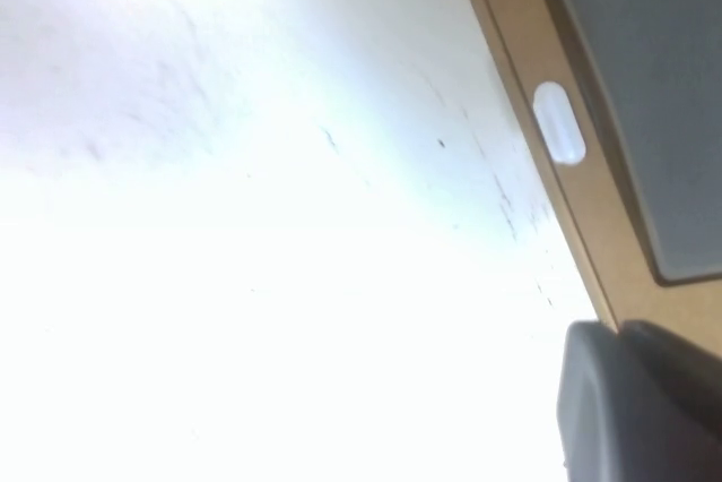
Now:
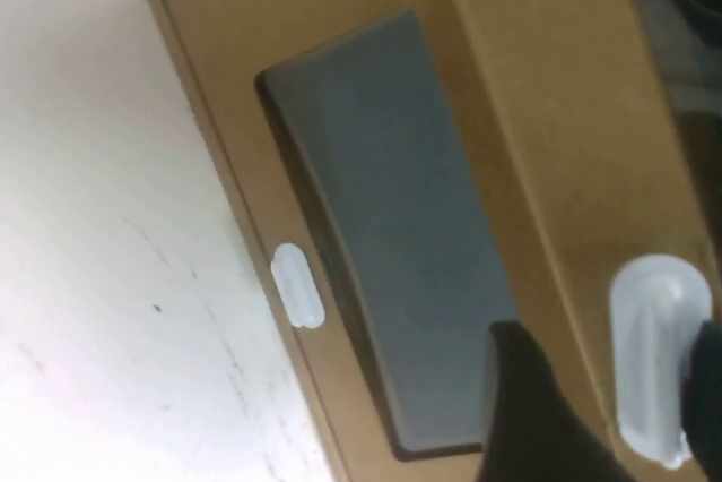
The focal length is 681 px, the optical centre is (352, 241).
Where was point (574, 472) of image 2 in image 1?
on the gripper
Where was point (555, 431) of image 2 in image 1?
on the gripper
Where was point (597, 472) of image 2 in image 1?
on the gripper
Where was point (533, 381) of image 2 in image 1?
on the gripper
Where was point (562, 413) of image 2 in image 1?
on the gripper
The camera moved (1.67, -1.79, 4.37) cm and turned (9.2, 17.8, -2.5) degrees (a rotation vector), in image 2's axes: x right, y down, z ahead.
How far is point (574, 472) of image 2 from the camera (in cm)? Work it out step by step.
In image 1: it moves with the camera, so can't triangulate
Depth ~ 7.0 cm
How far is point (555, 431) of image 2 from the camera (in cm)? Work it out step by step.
In image 1: it moves with the camera, so can't triangulate
Depth ~ 7.9 cm
